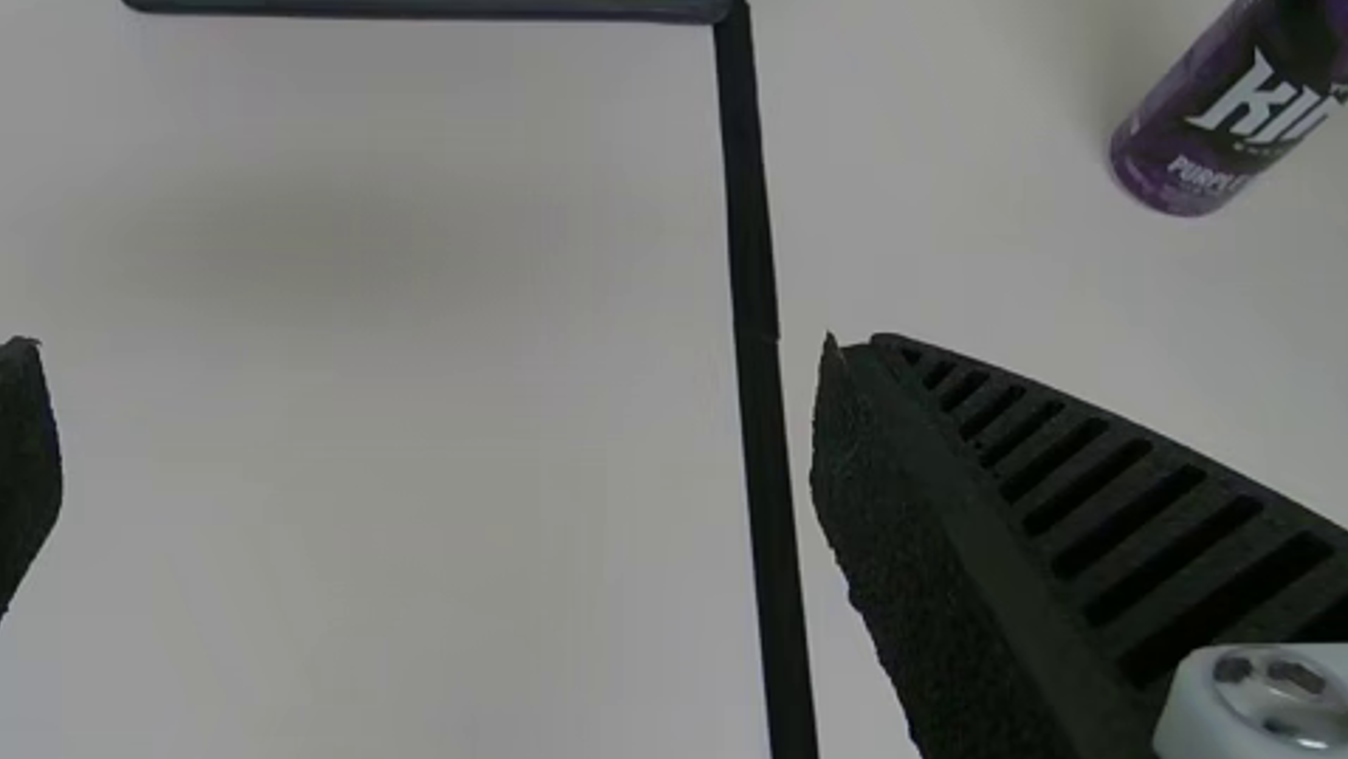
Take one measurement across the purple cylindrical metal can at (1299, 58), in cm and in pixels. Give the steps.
True size ≈ 5.3 cm
Edge pixels: (1237, 1), (1345, 100)
Size in pixels = √((1345 - 1237)² + (100 - 1)²) = 147 px
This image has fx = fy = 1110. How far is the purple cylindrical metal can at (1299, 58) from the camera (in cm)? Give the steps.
Depth = focal length × true size / size in pixels = 1110 × 5.3 / 147 = 40.0 cm
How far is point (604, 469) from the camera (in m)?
0.446
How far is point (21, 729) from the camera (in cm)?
40.0
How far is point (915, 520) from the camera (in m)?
0.090
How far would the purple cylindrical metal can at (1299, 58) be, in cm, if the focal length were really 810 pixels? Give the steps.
Depth = focal length × true size / size in pixels = 810 × 5.3 / 147 = 29.2 cm
